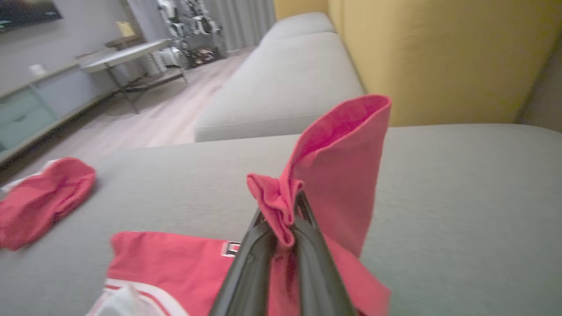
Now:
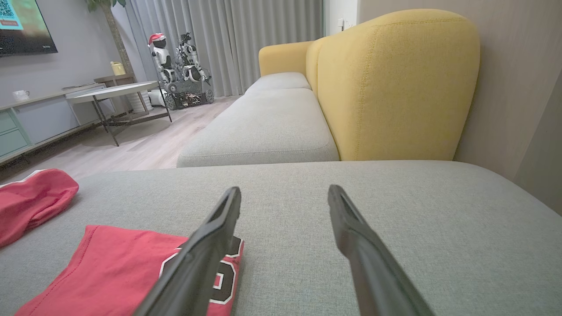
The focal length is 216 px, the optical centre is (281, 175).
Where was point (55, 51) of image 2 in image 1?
[60, 16]
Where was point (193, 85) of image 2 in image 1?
[204, 39]
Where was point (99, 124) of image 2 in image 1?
[117, 92]
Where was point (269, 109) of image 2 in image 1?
[289, 62]
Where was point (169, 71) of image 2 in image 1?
[178, 25]
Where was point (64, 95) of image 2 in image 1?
[78, 65]
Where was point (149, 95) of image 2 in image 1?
[161, 54]
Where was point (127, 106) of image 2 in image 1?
[142, 70]
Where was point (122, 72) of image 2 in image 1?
[130, 32]
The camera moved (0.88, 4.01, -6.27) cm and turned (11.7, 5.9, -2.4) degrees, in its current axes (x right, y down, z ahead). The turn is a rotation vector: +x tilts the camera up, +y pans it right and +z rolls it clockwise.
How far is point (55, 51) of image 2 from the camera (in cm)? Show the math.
Match in image 1: (60, 16)
Lens distortion: too large to triangulate
Estimated depth ≈ 213.9 cm
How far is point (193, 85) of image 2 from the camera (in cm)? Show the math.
Match in image 1: (204, 39)
Lens distortion: small
Corrected for the turn = (204, 39) rotated by (-11.7, -5.9, 2.4) degrees = (192, 87)
Shift in y = 87 - 85 = 2 px, too small to triangulate
Estimated depth ≈ 324.8 cm
